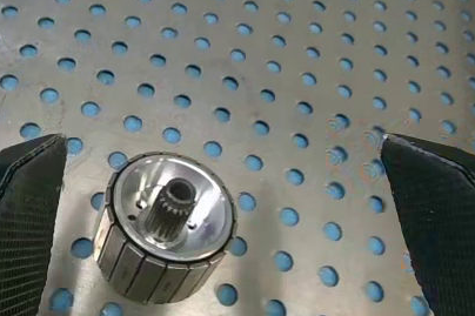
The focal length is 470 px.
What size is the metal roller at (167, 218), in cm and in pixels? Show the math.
Actual span ~ 4.3 cm
Endpoints: (140, 302), (188, 158)
Span in pixels = sqrt((188 - 140)**2 + (302 - 158)**2) = 152 px
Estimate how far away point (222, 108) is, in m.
0.177
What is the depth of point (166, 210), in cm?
11.4
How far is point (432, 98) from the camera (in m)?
0.201
